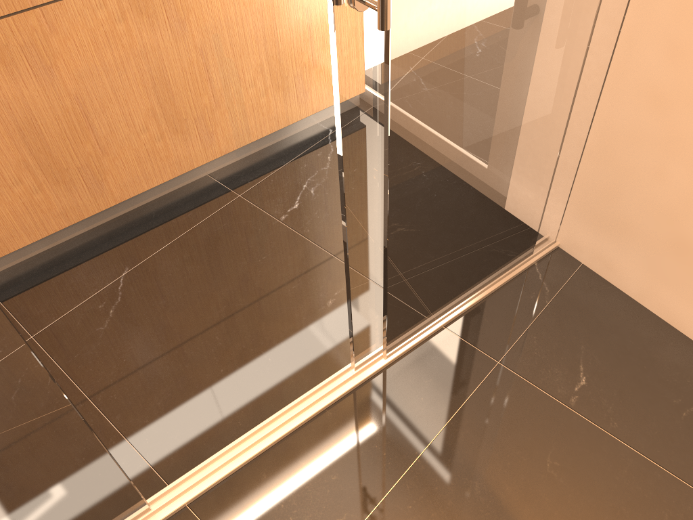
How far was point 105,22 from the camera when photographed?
205cm

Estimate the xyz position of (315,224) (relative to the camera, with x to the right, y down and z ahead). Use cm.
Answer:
(-13, -15, 252)

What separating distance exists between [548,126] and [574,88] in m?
0.13

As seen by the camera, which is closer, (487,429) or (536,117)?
(536,117)

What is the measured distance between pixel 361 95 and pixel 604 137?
106 cm

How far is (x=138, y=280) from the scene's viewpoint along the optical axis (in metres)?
2.35

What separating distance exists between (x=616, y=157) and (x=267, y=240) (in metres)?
1.33

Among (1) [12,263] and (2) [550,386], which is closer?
(2) [550,386]

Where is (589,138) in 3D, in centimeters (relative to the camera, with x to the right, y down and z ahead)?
(81, -41, 201)

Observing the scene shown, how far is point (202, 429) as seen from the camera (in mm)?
1908

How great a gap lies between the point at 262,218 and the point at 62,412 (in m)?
1.40

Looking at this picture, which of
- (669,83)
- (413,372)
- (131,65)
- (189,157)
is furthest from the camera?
(189,157)

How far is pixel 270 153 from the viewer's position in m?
2.86

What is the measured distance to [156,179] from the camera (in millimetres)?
2549

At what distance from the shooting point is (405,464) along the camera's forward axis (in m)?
1.80

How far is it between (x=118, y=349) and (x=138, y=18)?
3.84 ft

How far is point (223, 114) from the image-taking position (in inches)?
101

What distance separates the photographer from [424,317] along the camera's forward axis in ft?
6.65

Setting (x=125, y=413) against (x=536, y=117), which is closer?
(x=536, y=117)

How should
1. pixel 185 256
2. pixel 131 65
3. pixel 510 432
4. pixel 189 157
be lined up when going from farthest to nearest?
pixel 189 157, pixel 185 256, pixel 131 65, pixel 510 432

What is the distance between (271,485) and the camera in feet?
5.82

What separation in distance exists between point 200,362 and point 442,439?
856 millimetres

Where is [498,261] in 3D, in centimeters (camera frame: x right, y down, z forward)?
(54, 0, 213)
